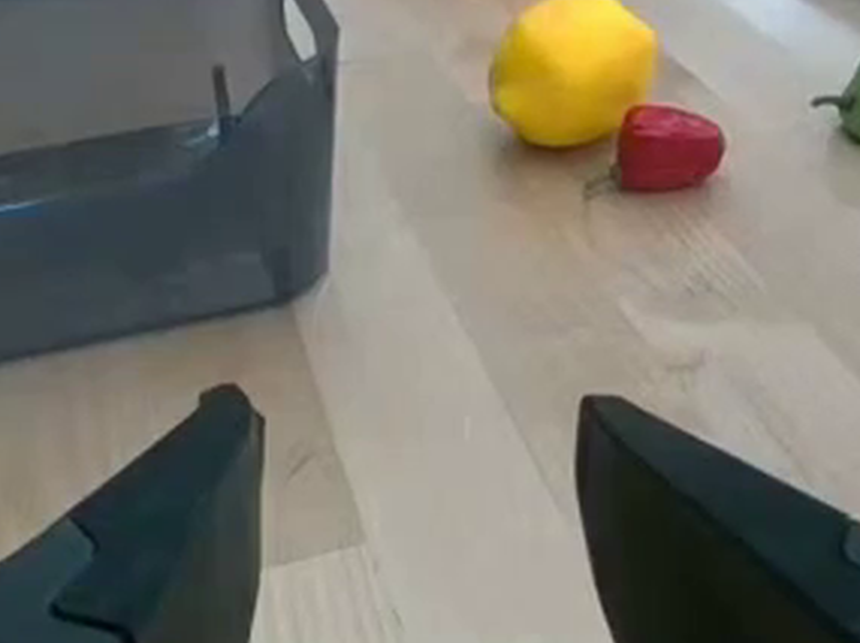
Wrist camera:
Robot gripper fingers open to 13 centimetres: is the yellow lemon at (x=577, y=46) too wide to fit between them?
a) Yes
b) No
b
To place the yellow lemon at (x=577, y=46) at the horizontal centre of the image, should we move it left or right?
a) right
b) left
b
